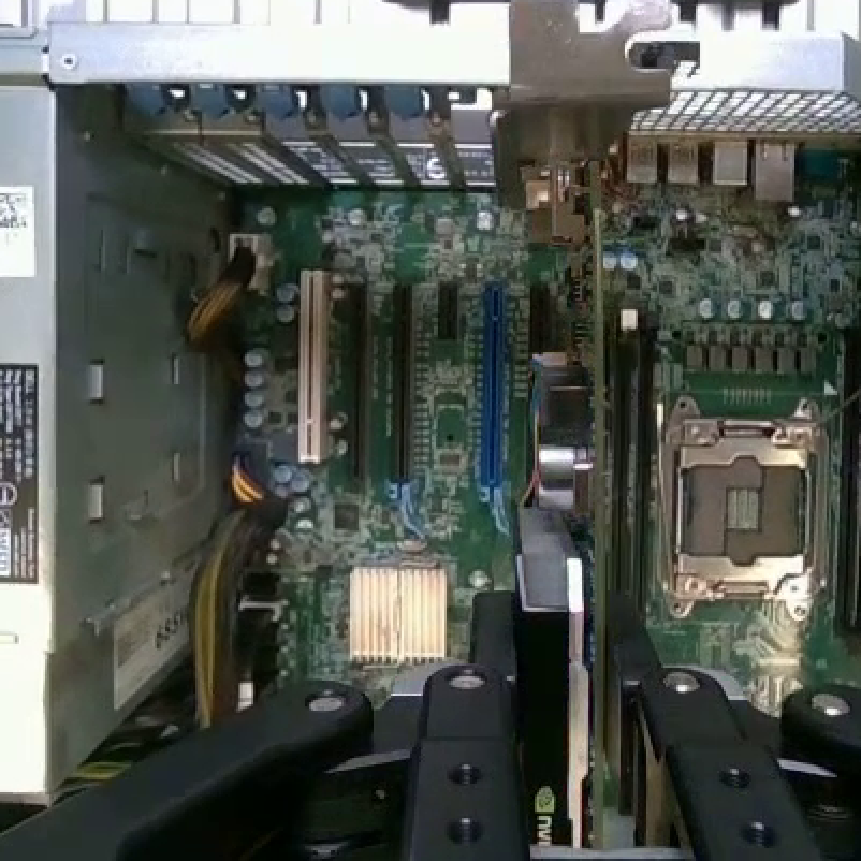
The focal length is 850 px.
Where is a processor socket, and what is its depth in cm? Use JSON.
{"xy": [743, 479], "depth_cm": 38.5}
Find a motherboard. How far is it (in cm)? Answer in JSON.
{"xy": [739, 329], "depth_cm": 38.3}
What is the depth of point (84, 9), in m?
0.277
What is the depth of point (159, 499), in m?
0.322
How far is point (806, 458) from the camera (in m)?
0.384
